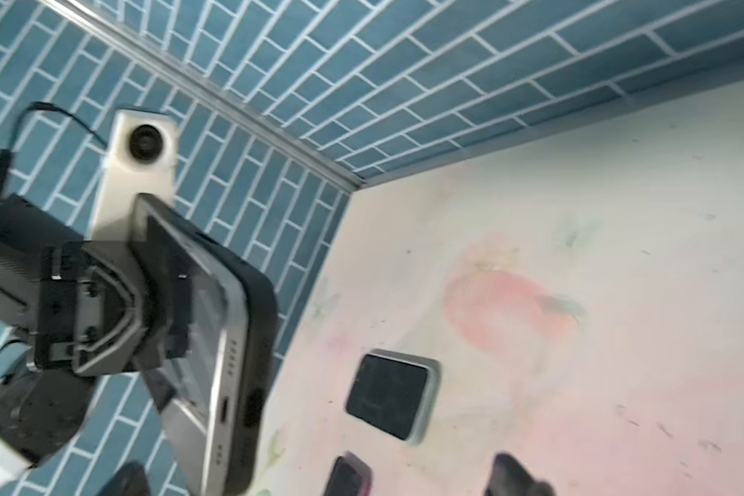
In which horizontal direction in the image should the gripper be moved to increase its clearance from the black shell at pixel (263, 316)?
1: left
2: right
2
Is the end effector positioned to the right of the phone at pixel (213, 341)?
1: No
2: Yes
2
